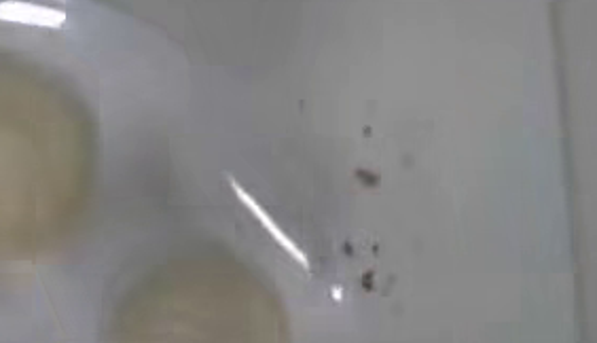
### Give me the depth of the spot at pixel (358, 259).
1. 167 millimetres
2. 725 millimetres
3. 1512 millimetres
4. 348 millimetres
4

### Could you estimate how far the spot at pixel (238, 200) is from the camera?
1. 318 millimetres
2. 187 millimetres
1

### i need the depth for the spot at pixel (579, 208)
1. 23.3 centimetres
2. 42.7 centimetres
2

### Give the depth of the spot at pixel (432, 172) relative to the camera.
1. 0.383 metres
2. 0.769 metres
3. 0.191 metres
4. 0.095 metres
1

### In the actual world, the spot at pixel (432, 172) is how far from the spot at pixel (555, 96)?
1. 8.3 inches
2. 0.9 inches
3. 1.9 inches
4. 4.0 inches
4

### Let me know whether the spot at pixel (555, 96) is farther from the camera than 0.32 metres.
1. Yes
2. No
1

